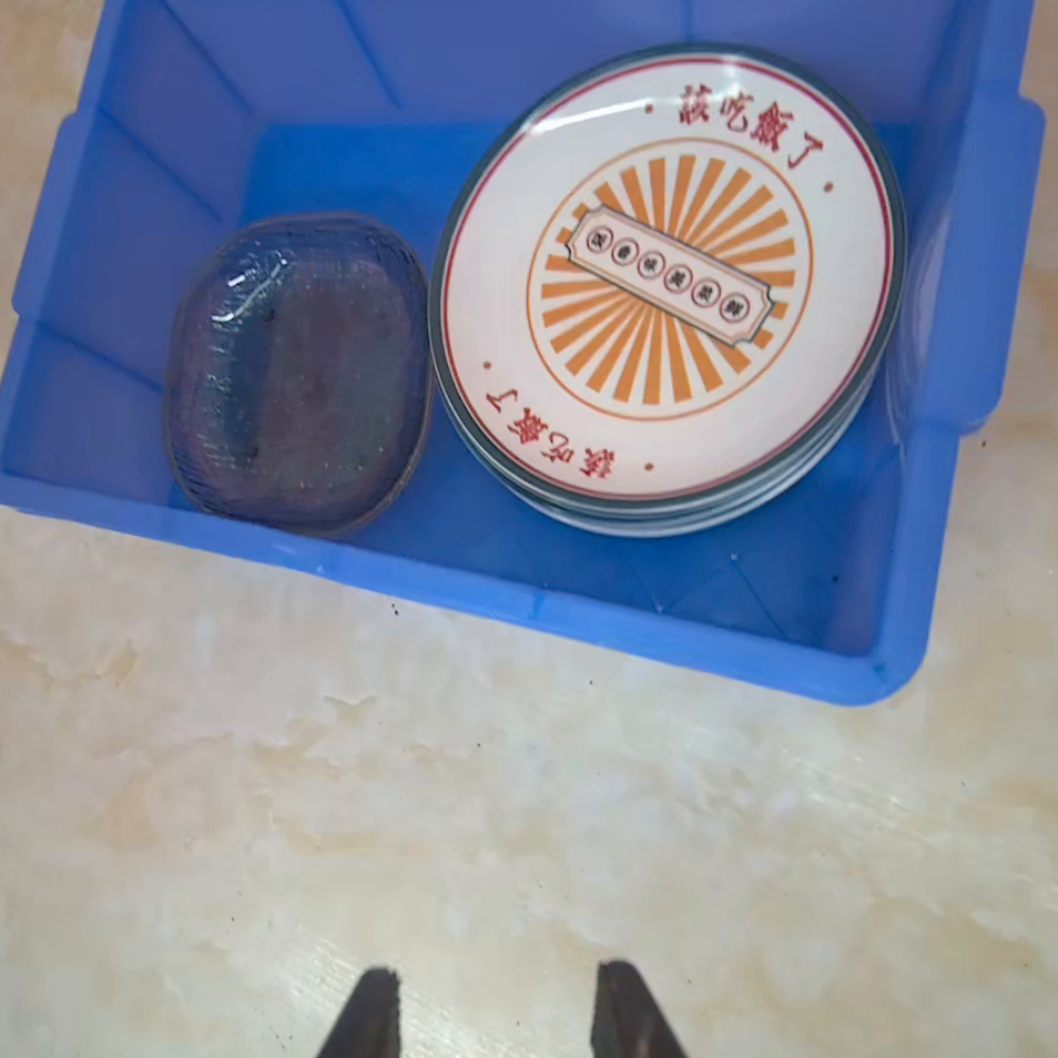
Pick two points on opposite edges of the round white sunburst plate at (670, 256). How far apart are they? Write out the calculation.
Real size ≈ 18.0 cm
Edge pixels: (667, 49), (667, 512)
Apparent size = 512 − 49 = 463 px
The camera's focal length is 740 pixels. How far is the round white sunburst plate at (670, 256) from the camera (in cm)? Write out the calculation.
Distance = focal length × real size / apparent size = 740 × 18.0 / 463 = 28.8 cm
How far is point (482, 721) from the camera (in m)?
0.33
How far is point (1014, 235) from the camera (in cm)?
20.4
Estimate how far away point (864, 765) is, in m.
0.28
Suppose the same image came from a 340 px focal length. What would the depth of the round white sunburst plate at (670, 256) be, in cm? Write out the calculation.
Distance = focal length × real size / apparent size = 340 × 18.0 / 463 = 13.2 cm
